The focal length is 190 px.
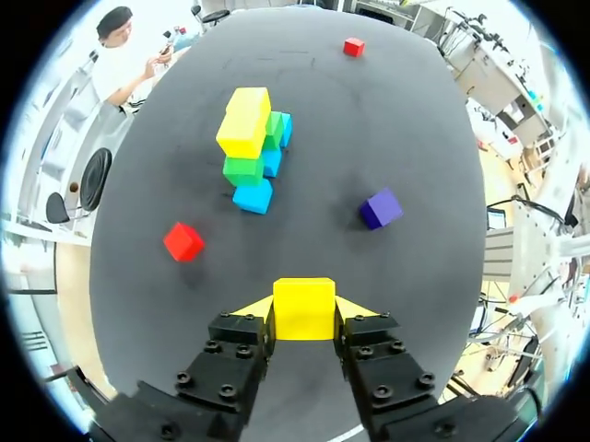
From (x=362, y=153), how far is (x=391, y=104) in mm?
122

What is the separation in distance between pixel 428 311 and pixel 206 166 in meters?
0.345

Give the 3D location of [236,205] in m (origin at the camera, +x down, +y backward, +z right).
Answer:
(-0.023, -0.214, -0.078)

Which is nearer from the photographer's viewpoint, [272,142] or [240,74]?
[272,142]

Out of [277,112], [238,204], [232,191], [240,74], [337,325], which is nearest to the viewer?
[337,325]

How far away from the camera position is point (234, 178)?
0.164m

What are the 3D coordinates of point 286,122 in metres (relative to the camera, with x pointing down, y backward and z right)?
(-0.118, -0.198, -0.020)

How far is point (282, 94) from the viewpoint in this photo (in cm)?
24.0

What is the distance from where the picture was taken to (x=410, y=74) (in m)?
0.262

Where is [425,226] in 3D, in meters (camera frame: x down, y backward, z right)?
(0.001, -0.214, 0.155)

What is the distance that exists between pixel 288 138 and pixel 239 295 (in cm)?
19.3

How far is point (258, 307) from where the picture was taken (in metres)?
0.090

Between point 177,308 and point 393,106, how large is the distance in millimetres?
427

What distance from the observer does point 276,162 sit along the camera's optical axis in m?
0.204

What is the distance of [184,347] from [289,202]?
23.8 cm

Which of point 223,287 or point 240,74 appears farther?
point 240,74

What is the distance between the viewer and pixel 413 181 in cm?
22.3

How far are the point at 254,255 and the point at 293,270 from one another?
0.148 ft

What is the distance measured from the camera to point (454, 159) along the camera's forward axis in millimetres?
232

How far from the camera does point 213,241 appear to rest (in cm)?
20.7

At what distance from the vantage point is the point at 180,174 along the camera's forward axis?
21.9 centimetres

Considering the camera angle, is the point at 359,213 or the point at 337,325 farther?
the point at 359,213

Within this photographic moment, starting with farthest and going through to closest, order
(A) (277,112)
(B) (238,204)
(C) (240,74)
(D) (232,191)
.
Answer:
1. (C) (240,74)
2. (D) (232,191)
3. (B) (238,204)
4. (A) (277,112)
